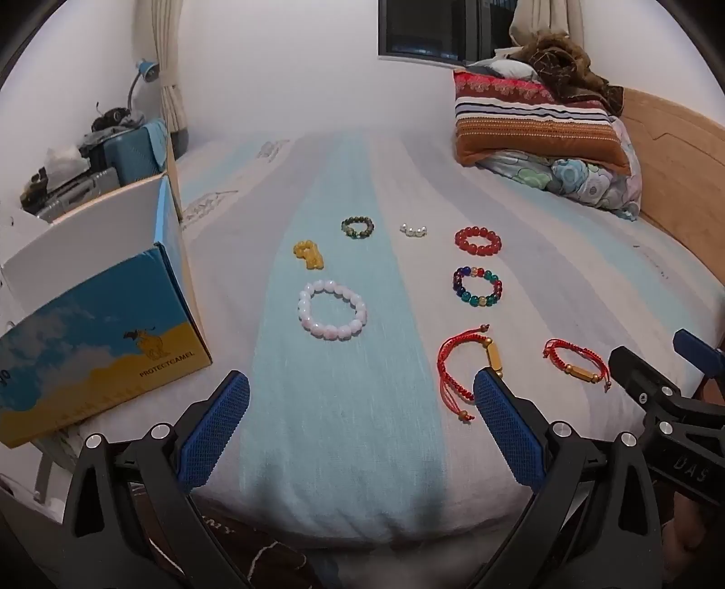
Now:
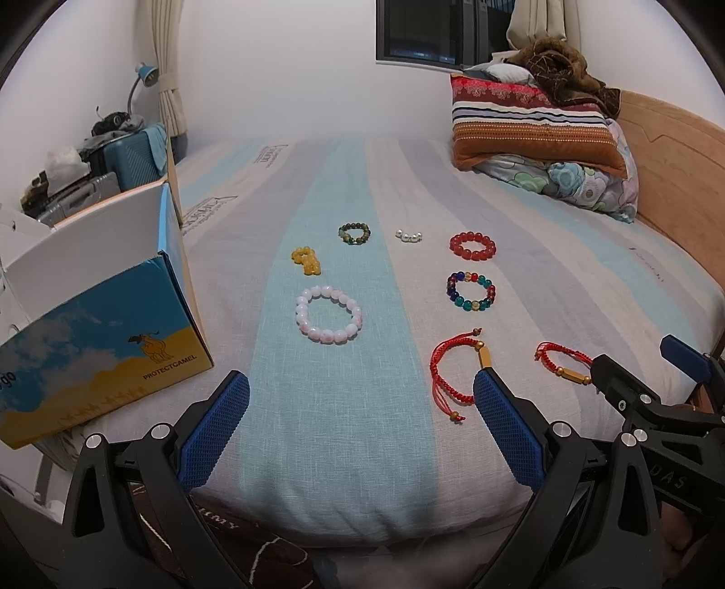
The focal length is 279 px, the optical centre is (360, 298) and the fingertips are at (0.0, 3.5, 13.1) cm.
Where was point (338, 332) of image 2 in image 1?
[342, 328]
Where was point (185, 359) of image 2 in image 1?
[182, 356]
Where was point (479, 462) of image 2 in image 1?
[489, 463]
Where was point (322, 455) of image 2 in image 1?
[327, 459]
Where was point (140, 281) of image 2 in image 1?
[135, 274]
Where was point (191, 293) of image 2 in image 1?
[190, 288]
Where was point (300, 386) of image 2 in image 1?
[303, 387]
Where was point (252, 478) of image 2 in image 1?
[253, 480]
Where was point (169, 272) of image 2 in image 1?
[166, 265]
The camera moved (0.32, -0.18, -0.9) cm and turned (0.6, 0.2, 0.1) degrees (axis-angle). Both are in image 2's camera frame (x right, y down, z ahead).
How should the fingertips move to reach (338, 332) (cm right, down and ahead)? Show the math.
In image 1: (342, 328)
Lens distortion: small
Without the rotation = (342, 328) rotated by (-0.6, -0.2, -0.1) degrees = (341, 331)
Shift in x = 341 - 338 = 3 px, too small to triangulate
Estimated depth ≈ 25.0 cm
Right of the camera = (x - centre x) × depth / focal length = (338 - 360) × 25.0 / 279 = -2.0 cm
Down from the camera = (y - centre y) × depth / focal length = (332 - 298) × 25.0 / 279 = 3.0 cm
Offset = (right, down, depth) - fingertips = (-2.0, 3.0, 25.0) - (0.0, 3.5, 13.1) = (-2.0, -0.5, 11.9) cm
Is that point where the fingertips would close? no
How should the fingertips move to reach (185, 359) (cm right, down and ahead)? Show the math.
In image 1: (182, 356)
Lens distortion: too large to triangulate
Estimated depth ≈ 19.5 cm
Right of the camera ≈ -14.7 cm
Down from the camera ≈ 5.2 cm
Offset = (right, down, depth) - fingertips = (-14.7, 5.2, 19.5) - (0.0, 3.5, 13.1) = (-14.7, 1.7, 6.4) cm
Is that point where the fingertips would close? no
